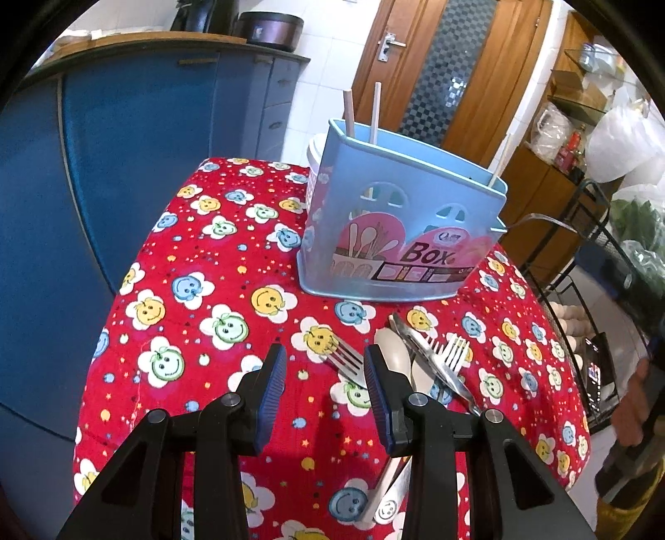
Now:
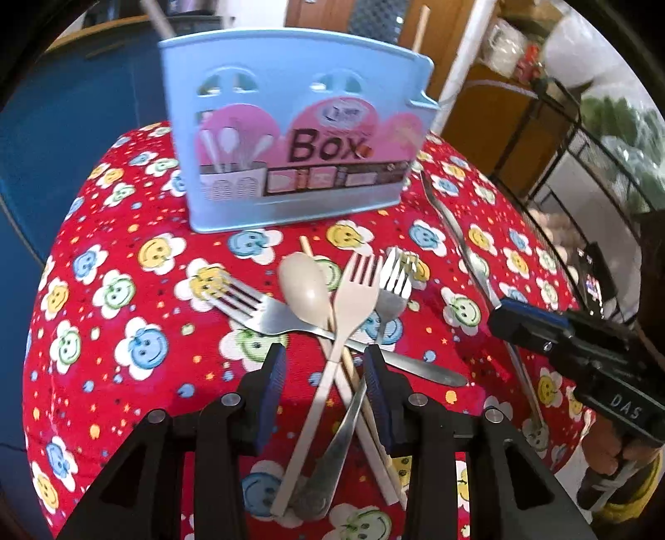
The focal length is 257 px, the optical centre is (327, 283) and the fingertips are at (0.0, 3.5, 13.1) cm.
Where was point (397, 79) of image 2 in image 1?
[488, 213]
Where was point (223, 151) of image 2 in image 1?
[359, 242]
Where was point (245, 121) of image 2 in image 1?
[385, 227]
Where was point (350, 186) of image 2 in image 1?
[430, 281]
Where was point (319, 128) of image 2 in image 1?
[431, 243]
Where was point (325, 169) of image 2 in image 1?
[420, 268]
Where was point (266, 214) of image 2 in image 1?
[366, 291]
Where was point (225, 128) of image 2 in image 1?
[369, 227]
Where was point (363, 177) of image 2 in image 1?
[441, 276]
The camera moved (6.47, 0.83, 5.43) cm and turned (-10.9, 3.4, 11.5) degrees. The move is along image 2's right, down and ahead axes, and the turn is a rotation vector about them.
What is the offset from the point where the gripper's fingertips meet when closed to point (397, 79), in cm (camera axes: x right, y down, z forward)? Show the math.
Same point in image 1: (488, 213)
Lens distortion: too large to triangulate
Depth ≈ 11.7 cm
Right of the camera ≈ 4.4 cm
Down from the camera ≈ -12.6 cm
From the fingertips = (right, down, depth) - fingertips = (4.4, -12.6, 11.7) - (0.0, 3.5, 13.1) = (4.4, -16.1, -1.4) cm
Between the fingers? no
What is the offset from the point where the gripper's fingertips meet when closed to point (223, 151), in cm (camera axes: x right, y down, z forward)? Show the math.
Same point in image 1: (359, 242)
Lens distortion: too large to triangulate
Depth ≈ 12.8 cm
Right of the camera ≈ -6.1 cm
Down from the camera ≈ -7.8 cm
From the fingertips = (right, down, depth) - fingertips = (-6.1, -7.8, 12.8) - (0.0, 3.5, 13.1) = (-6.1, -11.3, -0.3) cm
Between the fingers? no
